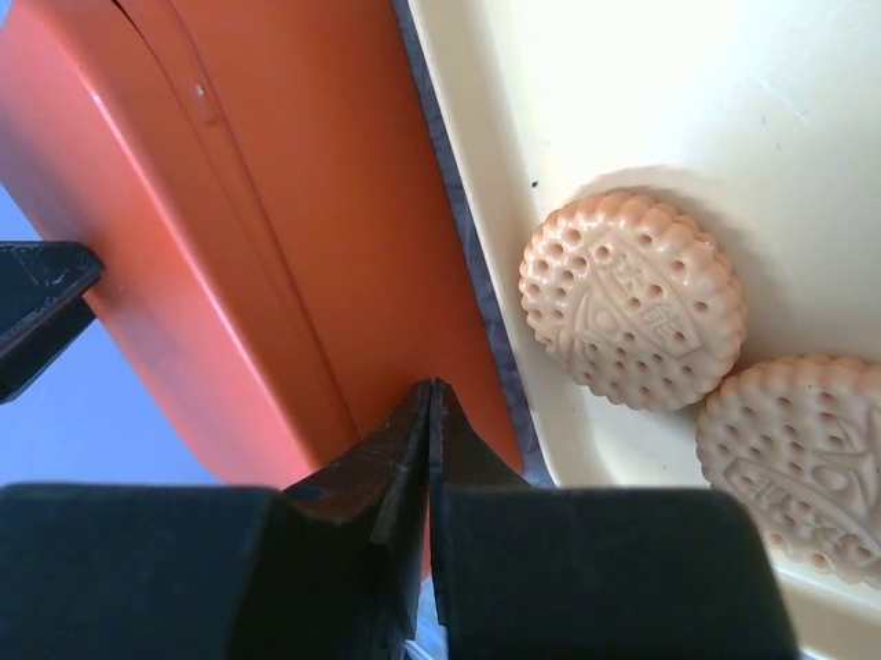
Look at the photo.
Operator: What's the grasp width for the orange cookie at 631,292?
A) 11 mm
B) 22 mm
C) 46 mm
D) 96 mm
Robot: C)
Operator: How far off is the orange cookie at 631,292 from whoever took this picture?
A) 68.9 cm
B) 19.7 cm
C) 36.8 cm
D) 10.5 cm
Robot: D)
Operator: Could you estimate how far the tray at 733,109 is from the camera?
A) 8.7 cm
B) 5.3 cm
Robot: A)
